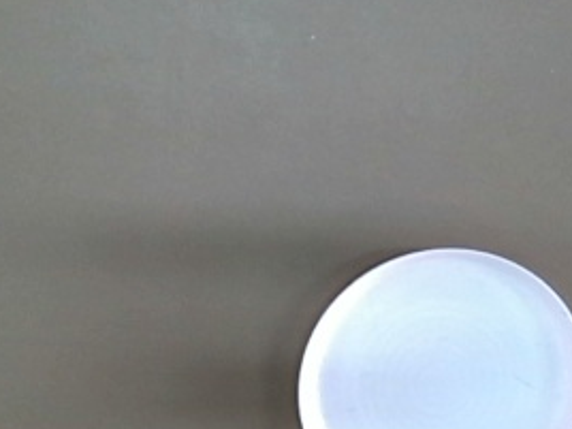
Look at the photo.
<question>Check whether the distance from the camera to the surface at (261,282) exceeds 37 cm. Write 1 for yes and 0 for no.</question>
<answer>1</answer>
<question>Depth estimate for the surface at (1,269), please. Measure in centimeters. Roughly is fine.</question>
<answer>approx. 53 cm</answer>
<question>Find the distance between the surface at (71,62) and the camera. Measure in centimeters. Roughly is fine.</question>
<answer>approx. 51 cm</answer>
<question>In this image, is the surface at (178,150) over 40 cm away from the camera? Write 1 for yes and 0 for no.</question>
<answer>1</answer>
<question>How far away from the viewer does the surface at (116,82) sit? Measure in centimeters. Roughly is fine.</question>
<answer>approx. 51 cm</answer>
